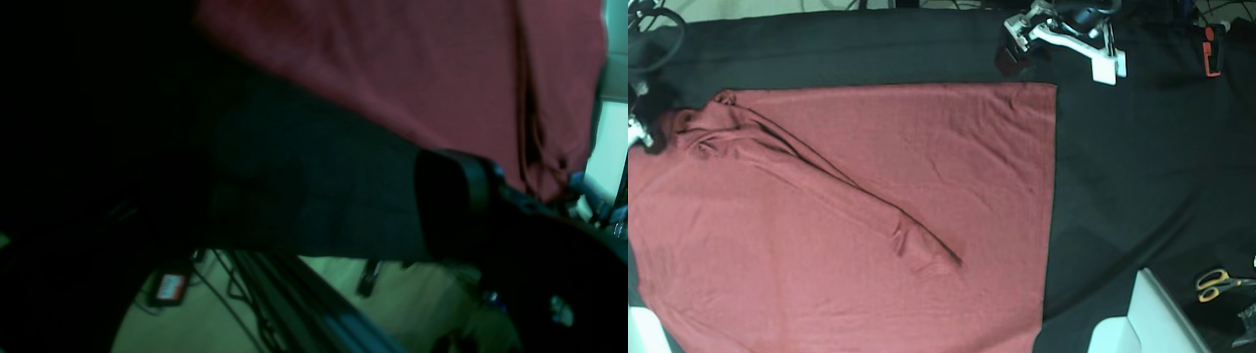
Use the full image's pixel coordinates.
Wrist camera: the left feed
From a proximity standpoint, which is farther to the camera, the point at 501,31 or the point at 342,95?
the point at 501,31

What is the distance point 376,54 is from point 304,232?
12.8 centimetres

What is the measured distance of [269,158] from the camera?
14.9 centimetres

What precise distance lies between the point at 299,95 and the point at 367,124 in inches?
2.22

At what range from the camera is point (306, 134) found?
0.522 ft

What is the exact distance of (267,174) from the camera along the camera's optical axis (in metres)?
0.151

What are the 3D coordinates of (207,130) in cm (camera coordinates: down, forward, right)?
(-2.4, 12.9, -5.4)

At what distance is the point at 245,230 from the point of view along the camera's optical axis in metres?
0.155

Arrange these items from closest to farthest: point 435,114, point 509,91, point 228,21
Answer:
point 228,21
point 435,114
point 509,91

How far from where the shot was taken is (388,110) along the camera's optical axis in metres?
0.193

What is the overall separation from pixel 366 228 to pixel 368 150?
0.202ft

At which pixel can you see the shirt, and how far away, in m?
(417, 64), 0.202 m

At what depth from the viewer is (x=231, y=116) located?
0.134 meters

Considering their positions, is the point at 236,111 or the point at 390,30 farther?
the point at 390,30

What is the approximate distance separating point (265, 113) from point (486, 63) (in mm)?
233

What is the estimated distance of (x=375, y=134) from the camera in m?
0.190

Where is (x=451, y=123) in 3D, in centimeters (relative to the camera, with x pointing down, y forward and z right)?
(-5.1, 24.1, 12.0)

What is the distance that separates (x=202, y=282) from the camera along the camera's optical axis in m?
0.933
